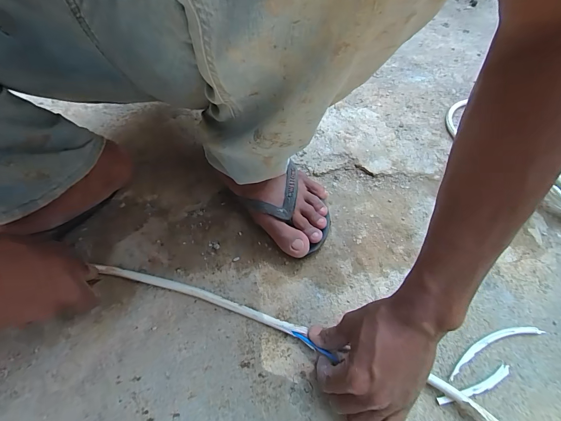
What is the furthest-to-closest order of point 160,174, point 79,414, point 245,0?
point 160,174, point 79,414, point 245,0

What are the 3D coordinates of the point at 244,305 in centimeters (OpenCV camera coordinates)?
(-4.3, 11.8, 37.7)

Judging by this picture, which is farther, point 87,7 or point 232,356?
point 232,356

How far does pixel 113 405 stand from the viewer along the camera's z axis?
0.34 m

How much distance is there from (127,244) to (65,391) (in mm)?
175

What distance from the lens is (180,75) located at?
0.27 meters

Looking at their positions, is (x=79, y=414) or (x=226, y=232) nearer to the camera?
(x=79, y=414)

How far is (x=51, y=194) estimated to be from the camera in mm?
374

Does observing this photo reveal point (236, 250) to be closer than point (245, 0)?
No

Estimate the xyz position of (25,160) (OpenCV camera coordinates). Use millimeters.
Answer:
(-272, -54, 336)

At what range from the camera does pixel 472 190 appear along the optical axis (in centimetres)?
21.3

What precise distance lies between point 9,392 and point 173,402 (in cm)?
17.7

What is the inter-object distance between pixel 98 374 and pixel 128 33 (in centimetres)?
35.2

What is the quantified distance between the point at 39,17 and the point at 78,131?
0.473 ft

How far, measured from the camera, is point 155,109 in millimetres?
585

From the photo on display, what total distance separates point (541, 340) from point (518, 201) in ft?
0.85

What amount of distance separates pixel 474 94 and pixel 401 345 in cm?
21.8

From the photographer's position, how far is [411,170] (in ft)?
1.61

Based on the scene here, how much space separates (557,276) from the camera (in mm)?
389

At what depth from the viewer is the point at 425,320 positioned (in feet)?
0.85

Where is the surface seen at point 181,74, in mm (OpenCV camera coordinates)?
(-88, -122, 271)

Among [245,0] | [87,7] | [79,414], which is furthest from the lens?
[79,414]

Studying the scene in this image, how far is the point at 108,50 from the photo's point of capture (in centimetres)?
29.9
